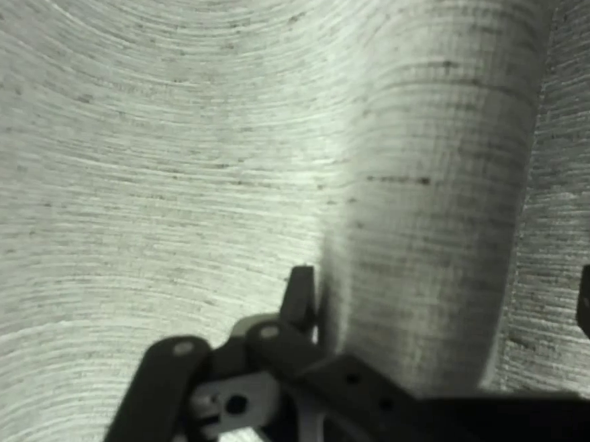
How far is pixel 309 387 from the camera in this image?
0.09 m

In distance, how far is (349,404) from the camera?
0.09m

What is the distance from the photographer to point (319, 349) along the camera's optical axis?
0.349 ft

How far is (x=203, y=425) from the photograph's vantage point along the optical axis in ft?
0.37

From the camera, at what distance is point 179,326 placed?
0.22 meters

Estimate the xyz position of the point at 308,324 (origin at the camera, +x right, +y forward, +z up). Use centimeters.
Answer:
(0.4, 13.4, -2.8)

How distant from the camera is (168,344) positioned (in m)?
0.11

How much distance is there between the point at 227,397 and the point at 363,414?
0.04 metres

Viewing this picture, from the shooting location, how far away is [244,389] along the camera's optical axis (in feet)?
0.38

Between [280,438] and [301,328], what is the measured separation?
27 mm

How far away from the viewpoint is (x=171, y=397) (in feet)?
0.32

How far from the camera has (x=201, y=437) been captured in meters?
0.11

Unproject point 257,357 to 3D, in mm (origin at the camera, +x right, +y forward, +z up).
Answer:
(-8, 110, -30)

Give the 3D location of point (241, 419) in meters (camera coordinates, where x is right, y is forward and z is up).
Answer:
(-0.012, 0.117, -0.046)
